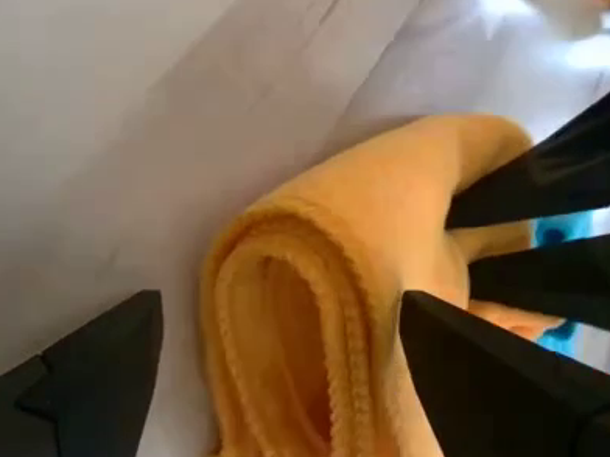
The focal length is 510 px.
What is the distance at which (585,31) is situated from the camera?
12.67 inches

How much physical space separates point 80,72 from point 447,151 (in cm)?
10.3

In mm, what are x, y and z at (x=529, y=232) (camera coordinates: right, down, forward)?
(78, 1, 187)

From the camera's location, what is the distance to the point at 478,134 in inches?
6.26

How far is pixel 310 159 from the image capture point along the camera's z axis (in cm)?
13.3

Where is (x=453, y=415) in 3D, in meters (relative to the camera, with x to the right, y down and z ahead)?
(0.026, 0.033, 0.093)

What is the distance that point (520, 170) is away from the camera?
155 mm

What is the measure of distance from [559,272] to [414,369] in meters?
0.088

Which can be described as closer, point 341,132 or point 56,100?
point 56,100

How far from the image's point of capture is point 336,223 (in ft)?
0.334

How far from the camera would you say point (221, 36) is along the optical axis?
0.104 metres

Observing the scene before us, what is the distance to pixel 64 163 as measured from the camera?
80mm

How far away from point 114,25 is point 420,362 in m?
0.086

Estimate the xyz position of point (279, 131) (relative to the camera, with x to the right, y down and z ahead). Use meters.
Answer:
(-0.007, -0.024, 0.122)

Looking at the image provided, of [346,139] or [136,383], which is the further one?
[346,139]

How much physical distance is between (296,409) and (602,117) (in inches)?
4.55

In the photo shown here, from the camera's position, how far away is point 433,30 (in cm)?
17.5

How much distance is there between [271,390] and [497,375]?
53 mm

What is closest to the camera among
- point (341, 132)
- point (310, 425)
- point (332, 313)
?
point (332, 313)

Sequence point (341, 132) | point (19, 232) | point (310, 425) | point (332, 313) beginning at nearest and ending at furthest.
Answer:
point (19, 232) → point (332, 313) → point (310, 425) → point (341, 132)

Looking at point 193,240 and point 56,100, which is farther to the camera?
point 193,240

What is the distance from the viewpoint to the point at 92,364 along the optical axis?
0.069 m

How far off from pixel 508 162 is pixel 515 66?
0.099 metres
